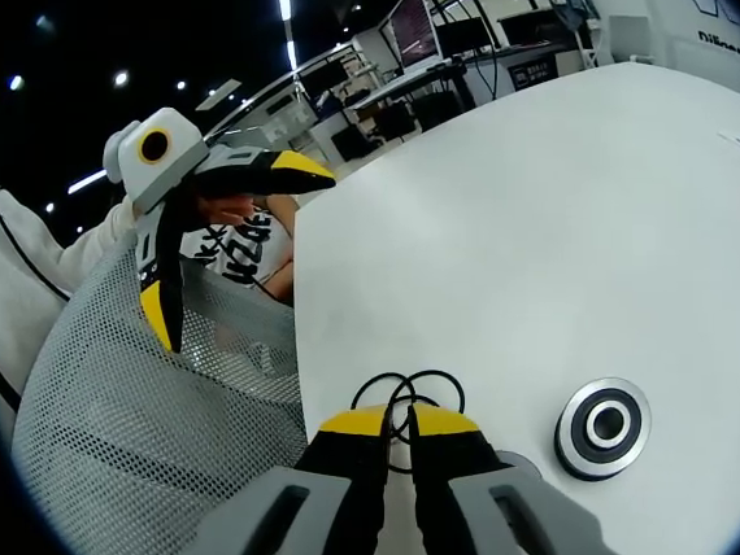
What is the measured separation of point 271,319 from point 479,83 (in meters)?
2.221

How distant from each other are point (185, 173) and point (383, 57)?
5.249m

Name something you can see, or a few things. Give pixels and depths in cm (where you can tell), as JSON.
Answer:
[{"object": "rubber ring", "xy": [410, 389]}, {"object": "wheel", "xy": [601, 428], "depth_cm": 6.3}]

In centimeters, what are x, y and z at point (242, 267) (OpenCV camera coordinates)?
(-31.2, -2.3, 62.0)

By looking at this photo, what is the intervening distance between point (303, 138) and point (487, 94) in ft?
11.618

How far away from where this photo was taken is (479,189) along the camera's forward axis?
0.245 meters

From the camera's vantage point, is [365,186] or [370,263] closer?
[370,263]

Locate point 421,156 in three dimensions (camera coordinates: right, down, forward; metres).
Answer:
(0.076, -0.187, 0.388)

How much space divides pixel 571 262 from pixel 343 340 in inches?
6.59

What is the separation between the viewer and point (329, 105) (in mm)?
3266

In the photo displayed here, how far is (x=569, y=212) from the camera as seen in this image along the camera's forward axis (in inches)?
6.46

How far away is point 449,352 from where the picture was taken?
0.485 feet

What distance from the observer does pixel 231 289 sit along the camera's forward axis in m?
0.238

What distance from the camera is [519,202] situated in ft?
0.660

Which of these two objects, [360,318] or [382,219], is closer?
[360,318]

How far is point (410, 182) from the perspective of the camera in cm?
33.3

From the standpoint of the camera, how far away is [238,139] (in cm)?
449.4

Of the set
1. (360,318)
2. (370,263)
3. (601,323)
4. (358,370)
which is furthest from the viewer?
(370,263)
